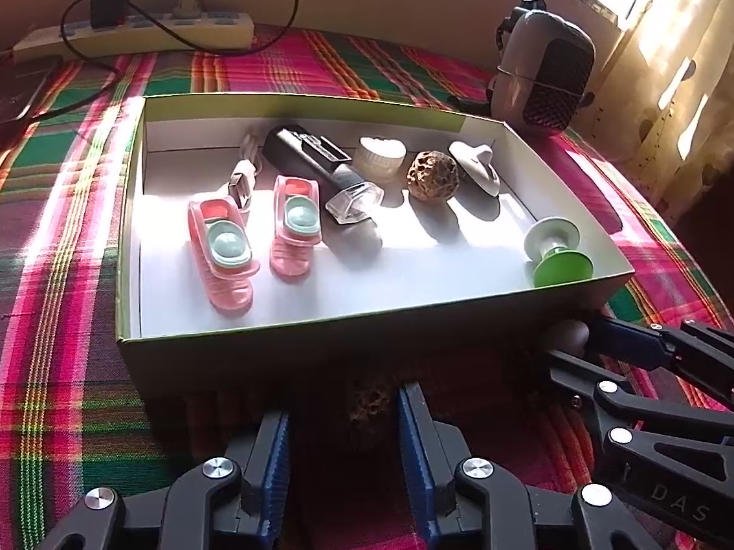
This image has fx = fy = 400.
Q1. Turn this photo 90° to the right: does the power strip located at (221, 31) end up above or below the small brown pitted ball located at (433, 177)?
A1. above

Q2. With the camera turned upside down around its lens axis, which side of the power strip located at (221, 31) would the small brown pitted ball located at (433, 177) be on, left or right?
A2. left

Q3. Treating the picture as a map oriented with north at the top, which is further south: the power strip located at (221, 31) or the small brown pitted ball located at (433, 177)?
A3. the small brown pitted ball

Q4. Is the claim 'the power strip located at (221, 31) is nearer the camera than the small brown pitted ball located at (433, 177)' false?
A4. yes

Q5. To slide the plaid cloth located at (22, 288) to the nearest side edge of the photo, which way should it move, left or right?
A5. left

